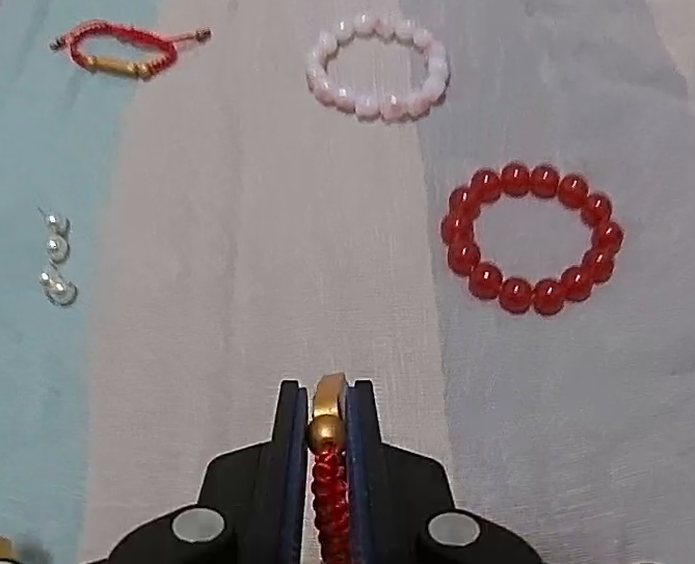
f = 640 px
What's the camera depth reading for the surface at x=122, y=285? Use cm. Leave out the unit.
27.9
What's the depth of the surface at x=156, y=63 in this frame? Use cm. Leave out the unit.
33.3
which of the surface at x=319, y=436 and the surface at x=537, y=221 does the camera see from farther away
surface at x=537, y=221
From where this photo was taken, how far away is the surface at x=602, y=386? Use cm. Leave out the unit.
23.7
